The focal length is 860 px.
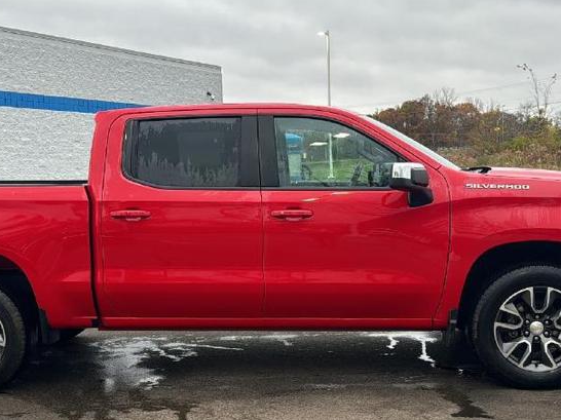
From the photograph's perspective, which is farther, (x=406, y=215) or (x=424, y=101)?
(x=424, y=101)

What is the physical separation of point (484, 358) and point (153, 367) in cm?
252

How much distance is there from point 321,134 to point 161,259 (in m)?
1.37

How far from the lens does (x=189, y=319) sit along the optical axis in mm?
5832

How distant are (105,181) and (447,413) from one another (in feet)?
8.82

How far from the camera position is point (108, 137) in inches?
233

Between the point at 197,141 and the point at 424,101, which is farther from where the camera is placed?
the point at 424,101

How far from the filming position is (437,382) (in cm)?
600

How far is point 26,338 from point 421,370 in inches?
113

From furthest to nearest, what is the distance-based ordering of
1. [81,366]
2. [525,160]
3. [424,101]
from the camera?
[424,101] > [525,160] > [81,366]

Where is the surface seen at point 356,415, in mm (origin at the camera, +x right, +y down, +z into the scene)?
(463, 1257, 5214)

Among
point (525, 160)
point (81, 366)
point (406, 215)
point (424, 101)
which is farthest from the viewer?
point (424, 101)

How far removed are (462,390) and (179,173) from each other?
241 cm

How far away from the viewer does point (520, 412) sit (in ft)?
17.2

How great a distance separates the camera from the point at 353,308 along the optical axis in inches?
226

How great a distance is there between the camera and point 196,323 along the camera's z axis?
5855 mm

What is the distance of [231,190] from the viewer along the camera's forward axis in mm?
5746

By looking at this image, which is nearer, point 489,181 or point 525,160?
point 489,181

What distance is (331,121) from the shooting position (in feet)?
19.3

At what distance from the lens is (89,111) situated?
2881cm

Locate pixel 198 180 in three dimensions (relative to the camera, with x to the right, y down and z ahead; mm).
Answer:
(-552, -200, 5808)

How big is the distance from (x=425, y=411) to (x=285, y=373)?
1.36 metres

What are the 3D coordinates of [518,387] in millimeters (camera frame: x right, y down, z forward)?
(1591, 1190, 5751)
